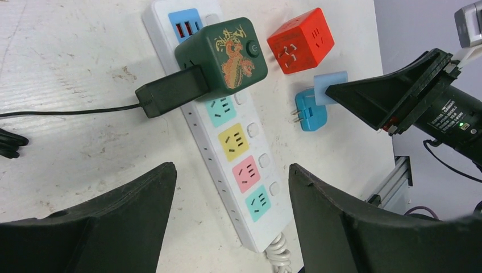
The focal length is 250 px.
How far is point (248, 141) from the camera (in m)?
0.290
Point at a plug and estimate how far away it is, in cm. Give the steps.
Location: (221, 48)
Opposite edges: (208, 25), (233, 93)
Size in the image = √((233 - 208)² + (93 - 25)²) = 72 px
Actual size ≈ 5.5 cm
Distance = focal length · actual size / size in the image = 250 · 5.5 / 72 = 19.1 cm
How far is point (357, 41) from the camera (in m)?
0.513
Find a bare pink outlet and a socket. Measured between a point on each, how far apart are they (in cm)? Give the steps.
Bare pink outlet: at (245, 170), depth ≈ 28.7 cm
Socket: at (233, 140), depth ≈ 27.6 cm
Gap in the image plane ≈ 3.8 cm
Depth gap = 28.7 - 27.6 = 1.1 cm
Distance = √(gap in the image plane² + depth gap²) = √(3.8² + 1.1²) = 4.0 cm
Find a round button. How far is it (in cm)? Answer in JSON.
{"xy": [253, 49], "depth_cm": 21.3}
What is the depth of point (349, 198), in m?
0.091
